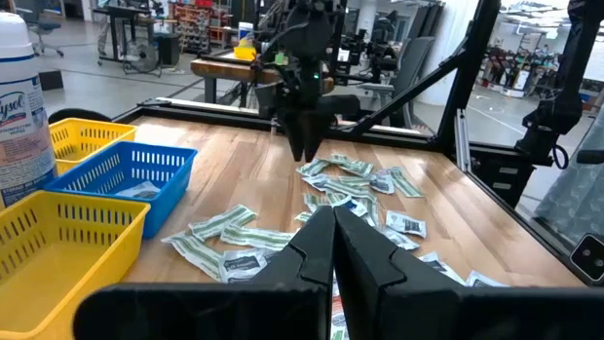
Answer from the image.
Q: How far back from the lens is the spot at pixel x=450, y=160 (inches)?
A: The camera is 28.8 inches from the spot at pixel x=450, y=160.
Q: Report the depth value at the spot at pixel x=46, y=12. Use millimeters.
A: It's roughly 4799 millimeters from the lens.
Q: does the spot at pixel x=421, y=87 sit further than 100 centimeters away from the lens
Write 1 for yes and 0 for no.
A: 0
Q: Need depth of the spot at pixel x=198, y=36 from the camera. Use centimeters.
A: 444.3 centimeters from the camera.
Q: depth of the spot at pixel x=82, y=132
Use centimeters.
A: Roughly 50.8 centimeters.
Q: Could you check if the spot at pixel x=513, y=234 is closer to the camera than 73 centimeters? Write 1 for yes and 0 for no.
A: 1
